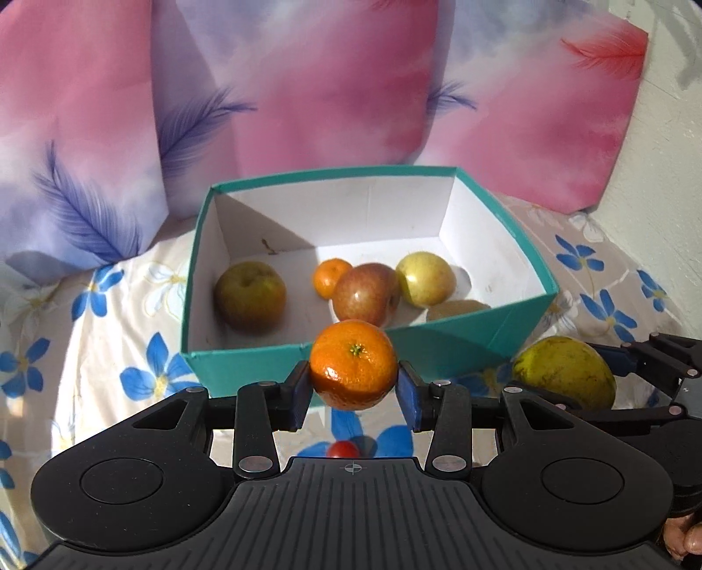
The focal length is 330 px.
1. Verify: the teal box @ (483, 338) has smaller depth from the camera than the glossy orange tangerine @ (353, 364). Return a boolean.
false
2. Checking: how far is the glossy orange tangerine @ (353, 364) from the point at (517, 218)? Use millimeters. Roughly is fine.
470mm
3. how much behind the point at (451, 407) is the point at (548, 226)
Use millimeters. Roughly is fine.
390mm
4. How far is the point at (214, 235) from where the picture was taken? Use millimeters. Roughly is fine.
318mm
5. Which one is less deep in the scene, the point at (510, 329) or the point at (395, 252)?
the point at (510, 329)
